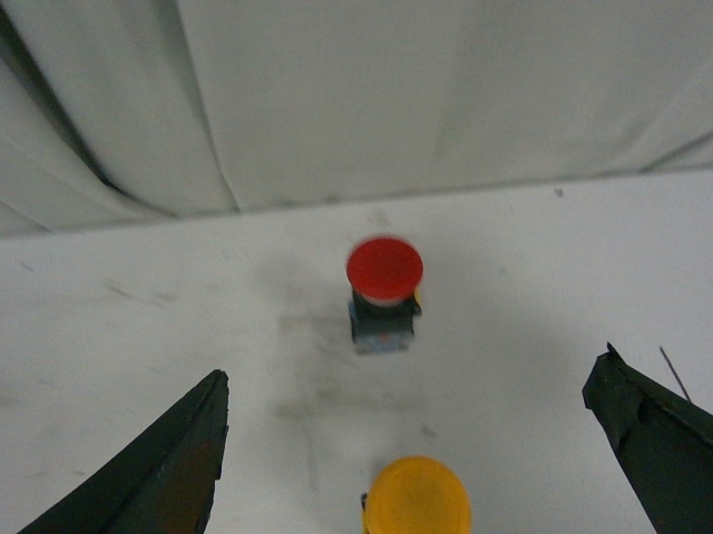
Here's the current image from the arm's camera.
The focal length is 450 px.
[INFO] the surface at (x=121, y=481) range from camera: 67 mm
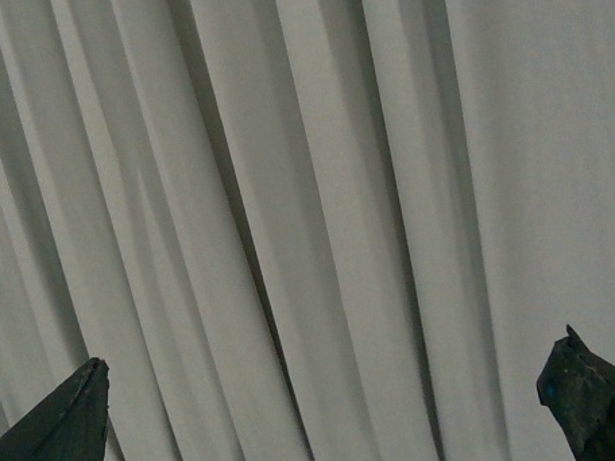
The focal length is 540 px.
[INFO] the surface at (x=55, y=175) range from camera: 720 mm
